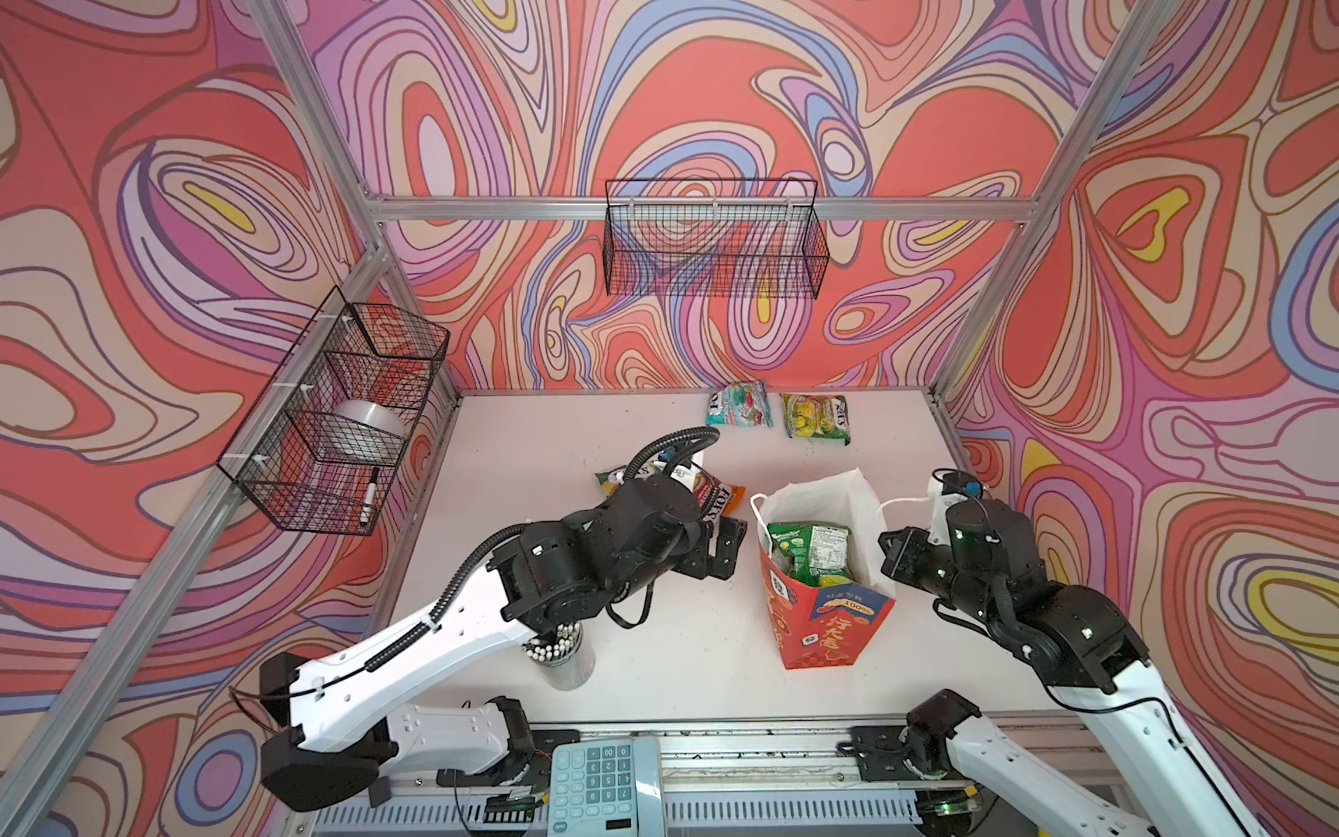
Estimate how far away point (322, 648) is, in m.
0.808
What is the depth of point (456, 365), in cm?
121.3
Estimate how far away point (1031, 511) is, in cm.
96.1
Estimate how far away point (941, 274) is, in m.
1.061
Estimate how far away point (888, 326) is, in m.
1.156
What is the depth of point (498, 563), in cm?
42.7
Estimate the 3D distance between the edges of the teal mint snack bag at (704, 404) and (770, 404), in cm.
15.4
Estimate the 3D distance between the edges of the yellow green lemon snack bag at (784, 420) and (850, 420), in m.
0.145
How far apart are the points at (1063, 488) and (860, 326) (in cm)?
50.2
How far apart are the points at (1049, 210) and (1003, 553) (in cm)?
77.4
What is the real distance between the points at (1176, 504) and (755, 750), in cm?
67.0
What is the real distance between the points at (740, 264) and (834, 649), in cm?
73.8
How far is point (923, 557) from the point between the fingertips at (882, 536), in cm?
11.1
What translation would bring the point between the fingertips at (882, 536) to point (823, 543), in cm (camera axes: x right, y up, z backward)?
-5.2, -2.9, -10.1
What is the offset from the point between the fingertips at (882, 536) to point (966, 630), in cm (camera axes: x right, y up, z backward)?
1.7, -6.5, 17.1
